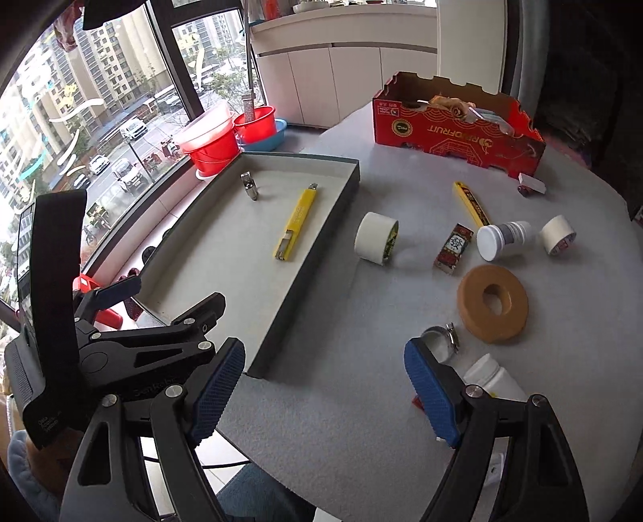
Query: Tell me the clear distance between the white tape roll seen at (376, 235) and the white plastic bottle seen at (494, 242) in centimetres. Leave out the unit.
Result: 9.6
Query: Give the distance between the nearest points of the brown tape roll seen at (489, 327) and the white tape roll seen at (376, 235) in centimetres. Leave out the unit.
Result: 7.4
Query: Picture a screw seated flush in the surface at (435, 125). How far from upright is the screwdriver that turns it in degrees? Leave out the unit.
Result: 88
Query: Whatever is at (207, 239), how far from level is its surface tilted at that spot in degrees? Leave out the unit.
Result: 0
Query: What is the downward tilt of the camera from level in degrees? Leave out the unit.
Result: 54
